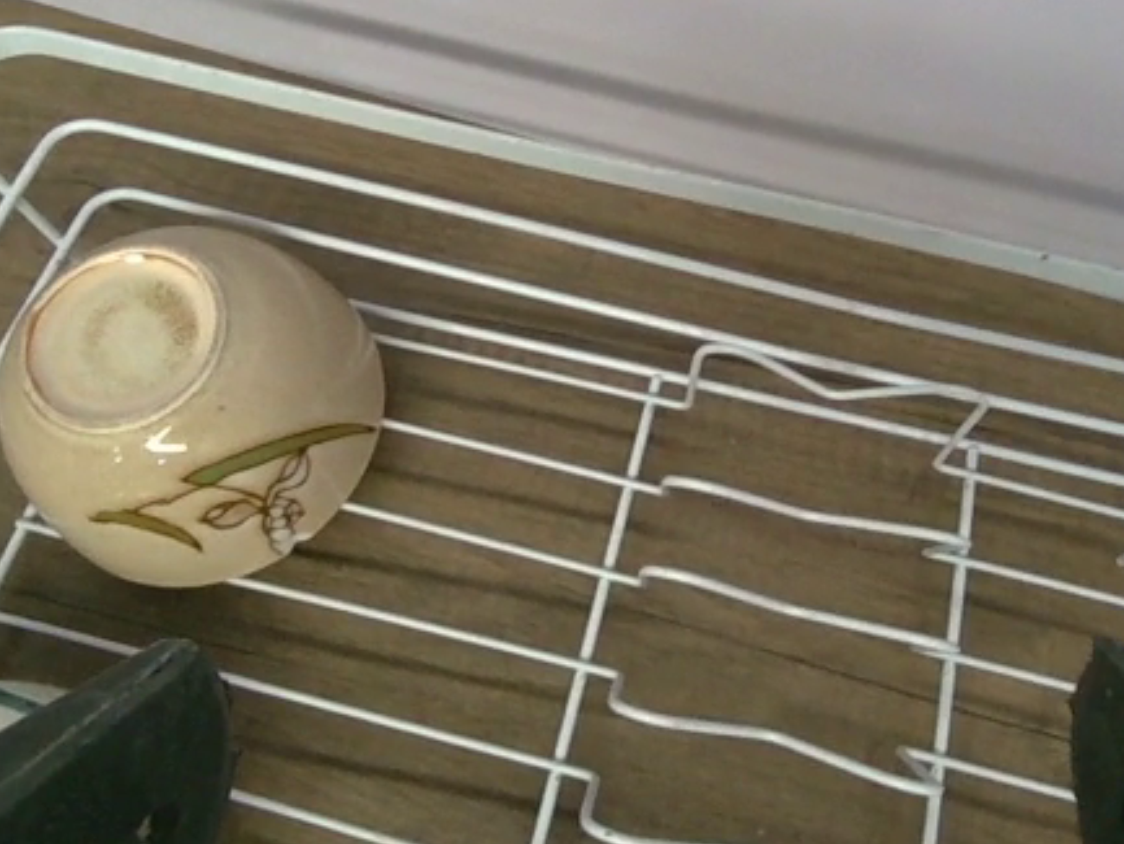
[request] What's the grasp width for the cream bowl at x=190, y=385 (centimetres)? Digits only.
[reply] 10.4
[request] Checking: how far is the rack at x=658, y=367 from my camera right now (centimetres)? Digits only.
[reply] 37.3
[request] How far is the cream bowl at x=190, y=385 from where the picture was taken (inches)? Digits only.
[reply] 11.1
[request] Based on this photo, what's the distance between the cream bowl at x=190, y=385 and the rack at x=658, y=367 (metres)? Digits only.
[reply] 0.161
